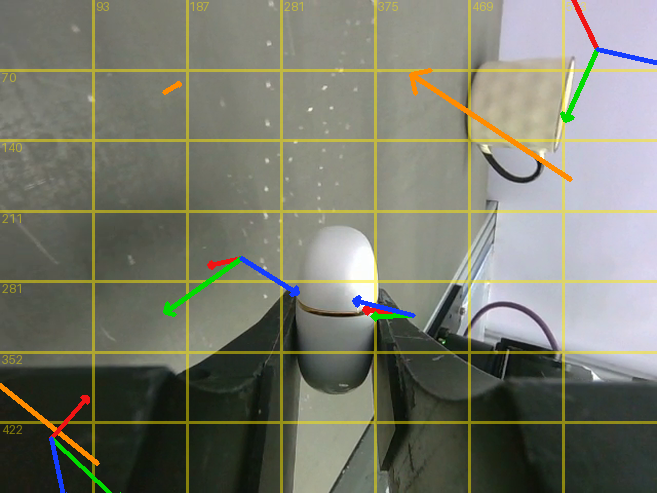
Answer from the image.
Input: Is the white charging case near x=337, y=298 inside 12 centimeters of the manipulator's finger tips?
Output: yes
